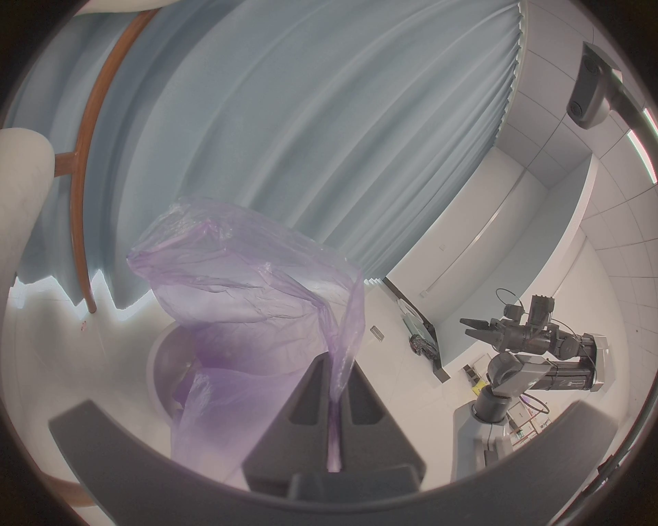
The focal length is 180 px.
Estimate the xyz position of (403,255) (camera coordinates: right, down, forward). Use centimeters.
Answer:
(103.3, -11.8, 234.0)

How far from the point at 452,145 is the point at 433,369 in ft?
5.630

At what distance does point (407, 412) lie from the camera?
0.696 m

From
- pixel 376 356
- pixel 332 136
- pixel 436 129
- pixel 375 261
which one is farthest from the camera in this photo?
pixel 375 261

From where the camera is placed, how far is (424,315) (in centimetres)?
229.2

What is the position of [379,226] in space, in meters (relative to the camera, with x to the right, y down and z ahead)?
(0.305, -0.225, 1.037)

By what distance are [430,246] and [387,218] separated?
5.350 feet

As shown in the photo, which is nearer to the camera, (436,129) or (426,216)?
(436,129)

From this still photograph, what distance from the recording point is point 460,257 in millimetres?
2047

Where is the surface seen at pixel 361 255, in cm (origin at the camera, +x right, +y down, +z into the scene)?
(22.6, -5.4, 121.0)

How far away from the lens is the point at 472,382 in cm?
160.3

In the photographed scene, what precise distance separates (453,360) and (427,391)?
0.399 m

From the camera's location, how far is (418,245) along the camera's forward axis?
7.671 feet

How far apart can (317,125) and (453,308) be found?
2617 mm

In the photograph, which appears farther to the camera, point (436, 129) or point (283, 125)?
point (436, 129)

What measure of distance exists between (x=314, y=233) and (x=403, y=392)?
97.6cm

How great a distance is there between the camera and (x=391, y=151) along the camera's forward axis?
21.42 inches

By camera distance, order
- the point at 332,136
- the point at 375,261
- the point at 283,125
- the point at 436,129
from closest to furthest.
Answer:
the point at 283,125, the point at 332,136, the point at 436,129, the point at 375,261

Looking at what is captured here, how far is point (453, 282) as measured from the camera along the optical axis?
83.20 inches

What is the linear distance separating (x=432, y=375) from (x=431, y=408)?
40.5cm

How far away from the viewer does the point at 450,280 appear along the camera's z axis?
2129 millimetres

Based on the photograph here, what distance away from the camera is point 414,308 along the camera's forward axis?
229.9 cm

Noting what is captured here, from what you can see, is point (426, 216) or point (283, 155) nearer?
point (283, 155)
